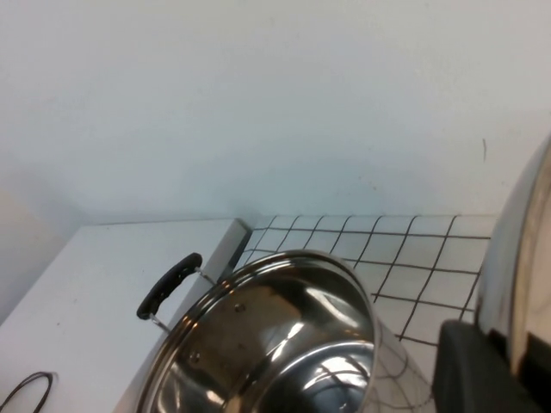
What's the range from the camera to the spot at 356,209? It's roughly 64.8 cm from the lens.
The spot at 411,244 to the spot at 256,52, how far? Roughly 26.4 cm in a straight line.
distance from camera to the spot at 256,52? About 51.5 cm from the camera.
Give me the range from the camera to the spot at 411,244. Approximately 57.8 cm.
